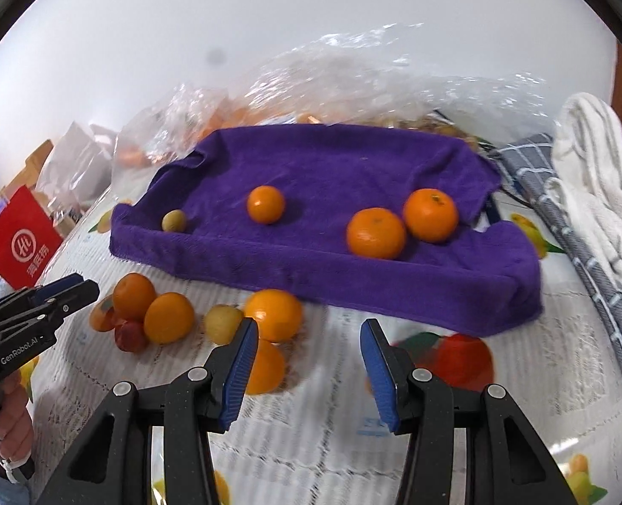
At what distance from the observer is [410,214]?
0.181 meters

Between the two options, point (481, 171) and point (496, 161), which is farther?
point (496, 161)

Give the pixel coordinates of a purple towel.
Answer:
[325,250]

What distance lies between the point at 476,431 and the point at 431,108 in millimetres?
298

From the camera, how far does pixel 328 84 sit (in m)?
0.306

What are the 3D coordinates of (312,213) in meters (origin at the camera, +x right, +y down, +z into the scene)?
(0.002, -0.034, 0.228)

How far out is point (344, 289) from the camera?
158 millimetres

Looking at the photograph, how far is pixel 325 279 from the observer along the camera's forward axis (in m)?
0.157

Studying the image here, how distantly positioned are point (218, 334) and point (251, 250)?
0.056m

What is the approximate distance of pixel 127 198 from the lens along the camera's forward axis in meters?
0.307

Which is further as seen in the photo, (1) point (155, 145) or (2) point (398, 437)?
(1) point (155, 145)

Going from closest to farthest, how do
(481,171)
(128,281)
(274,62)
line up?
(128,281)
(481,171)
(274,62)

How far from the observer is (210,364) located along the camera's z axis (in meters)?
0.079

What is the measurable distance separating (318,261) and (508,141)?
34.4 centimetres

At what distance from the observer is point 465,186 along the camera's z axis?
0.689 ft

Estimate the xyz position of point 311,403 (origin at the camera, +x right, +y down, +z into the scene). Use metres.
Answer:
(0.001, 0.084, 0.129)

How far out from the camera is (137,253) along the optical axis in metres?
0.206

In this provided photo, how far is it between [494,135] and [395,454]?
1.294 ft
